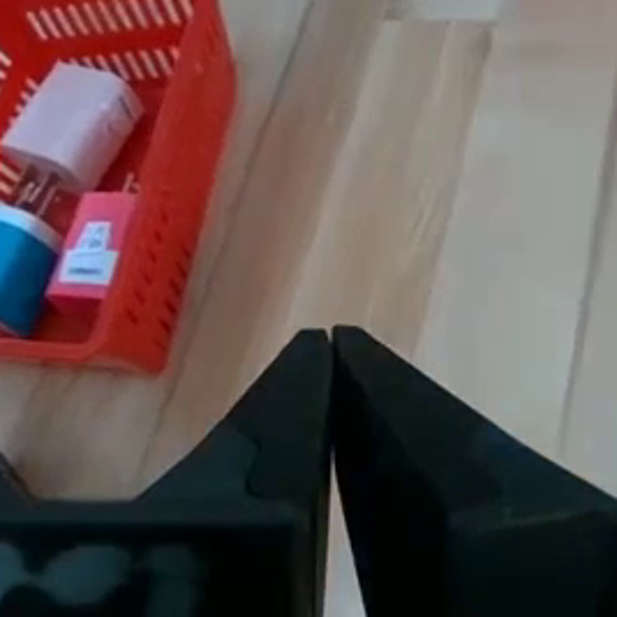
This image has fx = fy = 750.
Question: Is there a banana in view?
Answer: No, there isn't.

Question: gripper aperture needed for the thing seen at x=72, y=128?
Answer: 43 mm

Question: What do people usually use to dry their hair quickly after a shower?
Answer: A hair dryer

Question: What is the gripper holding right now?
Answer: Nothing

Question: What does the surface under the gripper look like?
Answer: It has a pale wood-grain pattern with plank-like lines.

